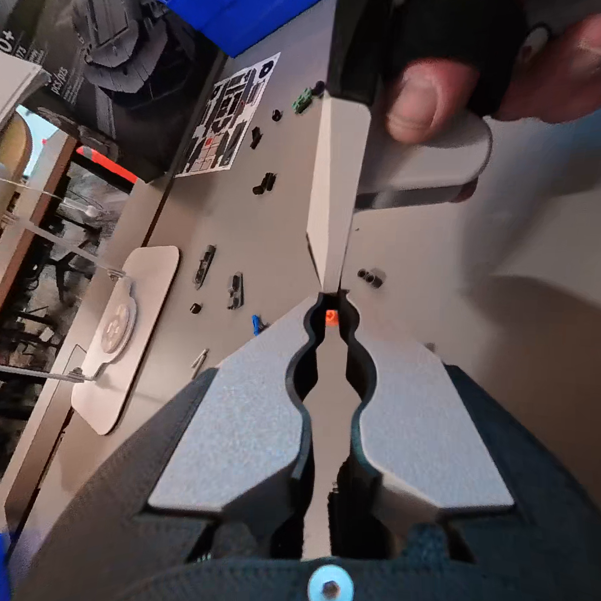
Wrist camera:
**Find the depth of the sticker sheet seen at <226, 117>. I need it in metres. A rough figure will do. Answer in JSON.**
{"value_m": 0.50}

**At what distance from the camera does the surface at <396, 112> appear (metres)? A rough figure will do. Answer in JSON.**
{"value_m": 0.12}

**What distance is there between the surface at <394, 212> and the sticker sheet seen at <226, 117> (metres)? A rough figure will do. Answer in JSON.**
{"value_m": 0.34}

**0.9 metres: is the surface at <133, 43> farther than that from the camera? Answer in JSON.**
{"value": false}

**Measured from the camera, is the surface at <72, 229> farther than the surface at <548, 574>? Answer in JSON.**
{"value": true}

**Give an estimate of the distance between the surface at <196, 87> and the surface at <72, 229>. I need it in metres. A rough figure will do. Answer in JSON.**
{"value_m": 4.25}

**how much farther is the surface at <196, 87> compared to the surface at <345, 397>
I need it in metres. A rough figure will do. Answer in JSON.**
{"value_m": 0.39}

